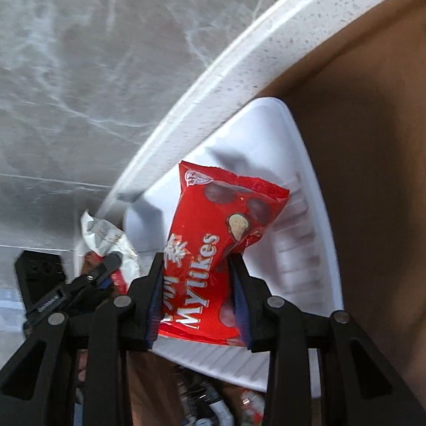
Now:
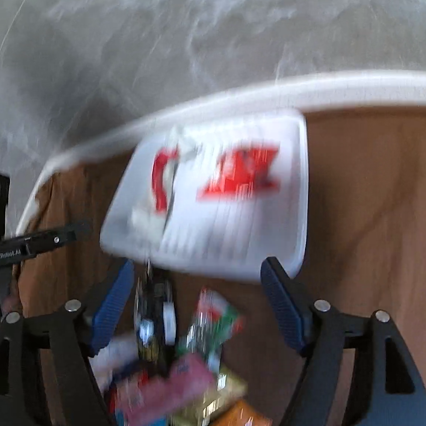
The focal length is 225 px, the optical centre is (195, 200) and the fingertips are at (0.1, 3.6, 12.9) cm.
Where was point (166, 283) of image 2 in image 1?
[206, 383]
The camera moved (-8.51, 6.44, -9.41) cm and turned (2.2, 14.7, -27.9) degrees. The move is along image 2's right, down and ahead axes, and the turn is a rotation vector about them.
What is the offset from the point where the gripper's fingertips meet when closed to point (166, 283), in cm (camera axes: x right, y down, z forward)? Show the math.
Same point in image 1: (206, 383)
Lens distortion: too large to triangulate
Depth by eye ≈ 24.1 cm
Right of the camera ≈ -3.2 cm
Down from the camera ≈ 9.4 cm
From the fingertips = (right, down, depth) − fingertips = (-3.2, 9.4, 24.1) − (0.1, 3.6, 12.9) = (-3.3, 5.8, 11.2) cm
Between the fingers? no
